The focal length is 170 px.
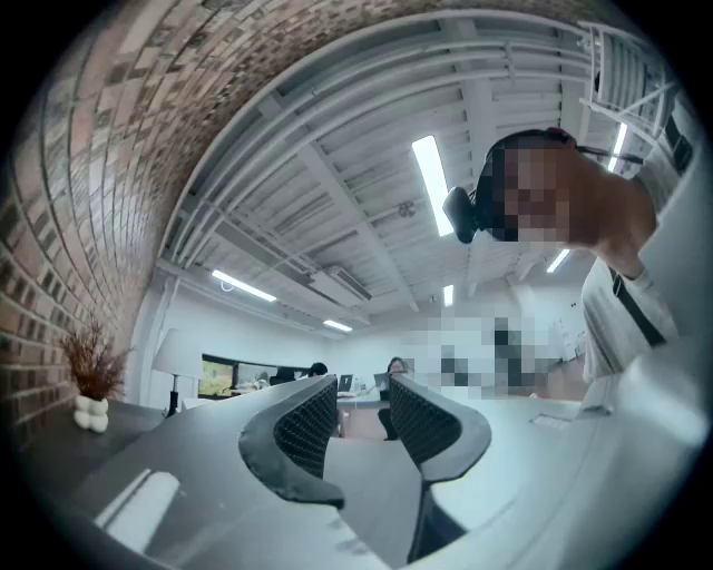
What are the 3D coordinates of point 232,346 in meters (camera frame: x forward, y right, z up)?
(2.864, -2.626, -1.247)

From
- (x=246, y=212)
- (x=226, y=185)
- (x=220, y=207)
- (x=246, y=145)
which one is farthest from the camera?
(x=246, y=212)

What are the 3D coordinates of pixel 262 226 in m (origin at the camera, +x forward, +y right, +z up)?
(2.061, -1.347, 0.829)

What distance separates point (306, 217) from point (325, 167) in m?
0.80

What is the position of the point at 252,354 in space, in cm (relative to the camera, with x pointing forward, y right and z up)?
(320.9, -238.6, -151.8)

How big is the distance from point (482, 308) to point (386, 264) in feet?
9.65

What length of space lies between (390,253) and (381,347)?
264.5 centimetres

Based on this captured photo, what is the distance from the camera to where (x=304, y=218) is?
2.07 metres

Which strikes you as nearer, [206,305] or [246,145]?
[246,145]

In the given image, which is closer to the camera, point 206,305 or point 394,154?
point 394,154

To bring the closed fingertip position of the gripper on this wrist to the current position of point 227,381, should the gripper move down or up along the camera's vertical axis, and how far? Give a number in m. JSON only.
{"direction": "down", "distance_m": 1.963}

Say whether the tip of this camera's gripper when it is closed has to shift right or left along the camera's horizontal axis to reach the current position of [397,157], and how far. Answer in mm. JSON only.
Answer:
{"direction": "right", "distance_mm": 380}

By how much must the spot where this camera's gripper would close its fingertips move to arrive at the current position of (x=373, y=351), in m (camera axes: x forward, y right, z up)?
(4.192, 0.360, -1.682)

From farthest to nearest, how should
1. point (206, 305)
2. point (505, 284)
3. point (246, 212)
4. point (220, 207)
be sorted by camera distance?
point (505, 284)
point (206, 305)
point (246, 212)
point (220, 207)

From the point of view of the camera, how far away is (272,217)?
6.511 ft

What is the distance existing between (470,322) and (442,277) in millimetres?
1352

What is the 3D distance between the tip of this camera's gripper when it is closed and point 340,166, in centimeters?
194.9

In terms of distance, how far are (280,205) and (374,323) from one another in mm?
3803

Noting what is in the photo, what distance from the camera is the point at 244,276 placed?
2.94 m

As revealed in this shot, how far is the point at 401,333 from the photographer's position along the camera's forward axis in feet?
13.96

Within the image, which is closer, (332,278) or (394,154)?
(394,154)

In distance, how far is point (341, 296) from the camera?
3.35m

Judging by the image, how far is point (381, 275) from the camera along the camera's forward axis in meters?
3.32

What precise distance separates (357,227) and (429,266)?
1854 mm

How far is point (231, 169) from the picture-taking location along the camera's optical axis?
1.06m

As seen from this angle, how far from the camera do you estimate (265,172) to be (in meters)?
1.15

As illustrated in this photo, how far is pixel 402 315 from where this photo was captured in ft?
14.73
